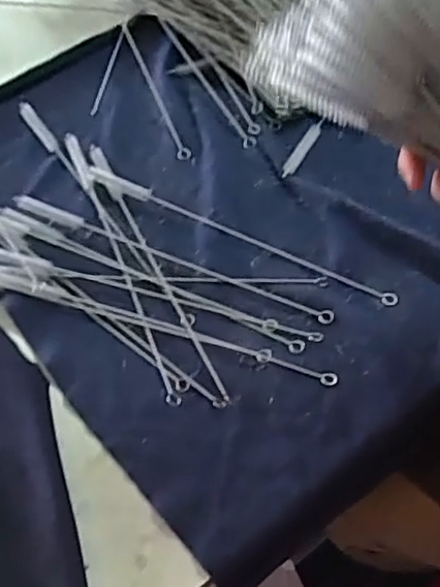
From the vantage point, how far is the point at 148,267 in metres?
0.551

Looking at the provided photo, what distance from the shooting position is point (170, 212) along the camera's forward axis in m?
0.583

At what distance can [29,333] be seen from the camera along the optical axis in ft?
1.746

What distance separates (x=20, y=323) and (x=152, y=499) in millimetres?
187

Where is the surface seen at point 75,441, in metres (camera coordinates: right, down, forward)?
(-0.105, 0.112, 0.474)

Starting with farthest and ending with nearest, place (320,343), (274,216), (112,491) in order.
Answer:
1. (274,216)
2. (320,343)
3. (112,491)

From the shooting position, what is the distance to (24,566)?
422 millimetres

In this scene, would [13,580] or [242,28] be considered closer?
[13,580]

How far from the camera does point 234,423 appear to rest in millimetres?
460

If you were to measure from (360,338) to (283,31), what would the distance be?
0.216 metres

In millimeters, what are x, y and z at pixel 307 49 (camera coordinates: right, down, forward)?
(46, -117, 355)

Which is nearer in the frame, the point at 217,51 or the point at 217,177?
the point at 217,177

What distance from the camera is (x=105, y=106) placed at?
0.665m

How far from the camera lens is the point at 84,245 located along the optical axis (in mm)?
571

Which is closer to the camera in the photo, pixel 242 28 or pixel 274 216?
pixel 274 216

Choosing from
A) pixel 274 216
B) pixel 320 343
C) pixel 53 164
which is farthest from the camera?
pixel 53 164

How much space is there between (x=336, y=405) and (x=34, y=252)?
28.1 cm

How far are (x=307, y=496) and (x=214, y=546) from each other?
2.92 inches

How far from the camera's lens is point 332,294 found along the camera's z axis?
51.6 centimetres

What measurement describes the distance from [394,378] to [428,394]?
0.028 meters

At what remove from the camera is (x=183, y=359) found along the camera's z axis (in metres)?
0.498

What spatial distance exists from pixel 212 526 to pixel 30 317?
0.753 feet

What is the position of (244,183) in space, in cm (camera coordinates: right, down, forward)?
(2.4, -8.8, 59.2)
